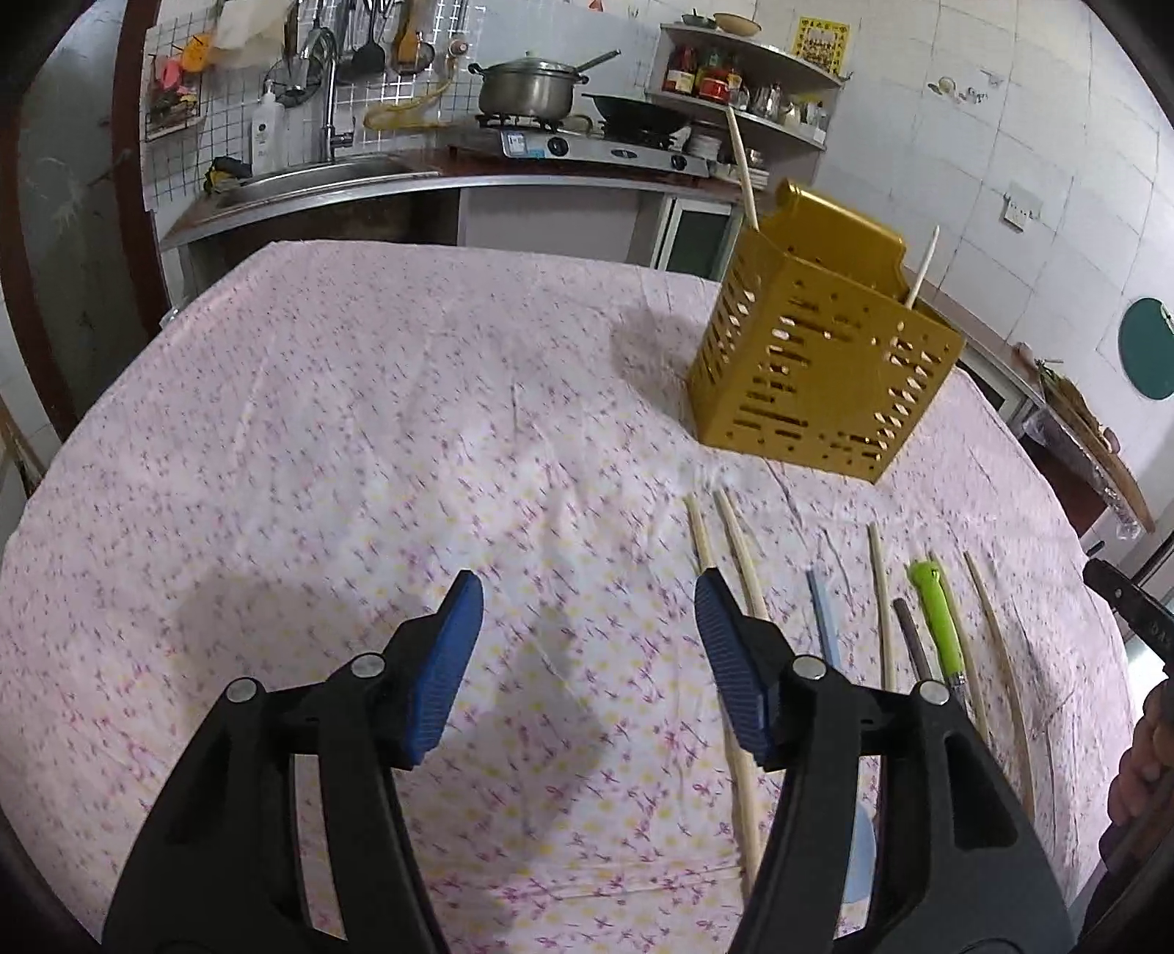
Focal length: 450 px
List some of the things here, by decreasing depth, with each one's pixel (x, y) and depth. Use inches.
corner shelf: [759, 128], 58.5 in
black frying pan: [619, 112], 41.0 in
gas stove: [532, 142], 32.8 in
metal sink: [298, 182], 26.9 in
yellow plastic basket: [810, 353], 9.0 in
green handled peeler: [924, 575], 8.8 in
wooden chopstick: [752, 585], 8.1 in
wooden chopstick: [744, 773], 5.6 in

